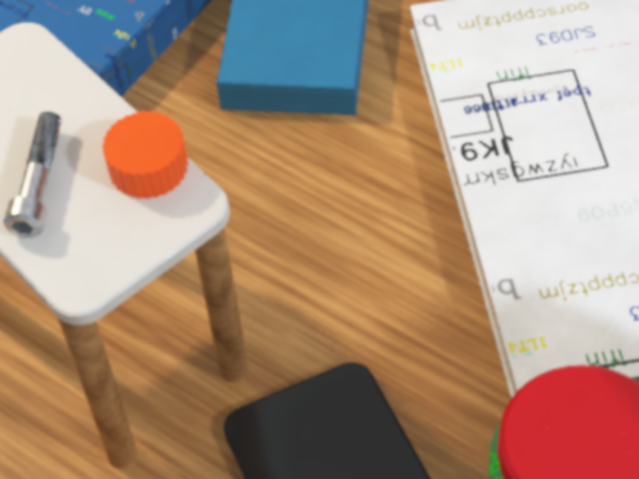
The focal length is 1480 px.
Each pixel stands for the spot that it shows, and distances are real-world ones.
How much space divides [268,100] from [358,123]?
0.160 feet

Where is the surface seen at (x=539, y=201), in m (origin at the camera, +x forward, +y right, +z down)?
(0.715, 0.106, -0.018)

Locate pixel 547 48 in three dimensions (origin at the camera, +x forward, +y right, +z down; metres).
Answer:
(0.772, 0.118, -0.099)

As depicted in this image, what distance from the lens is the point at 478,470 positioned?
0.66 meters

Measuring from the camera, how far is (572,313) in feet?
2.22

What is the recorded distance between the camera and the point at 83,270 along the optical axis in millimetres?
562

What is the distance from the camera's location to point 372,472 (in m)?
0.65

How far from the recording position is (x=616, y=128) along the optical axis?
2.425 feet

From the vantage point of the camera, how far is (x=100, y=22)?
0.79 metres

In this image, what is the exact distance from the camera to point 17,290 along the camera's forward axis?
723 millimetres

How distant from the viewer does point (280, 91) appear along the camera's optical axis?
0.77 m

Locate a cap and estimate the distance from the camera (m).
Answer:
(145, 154), 0.574 m
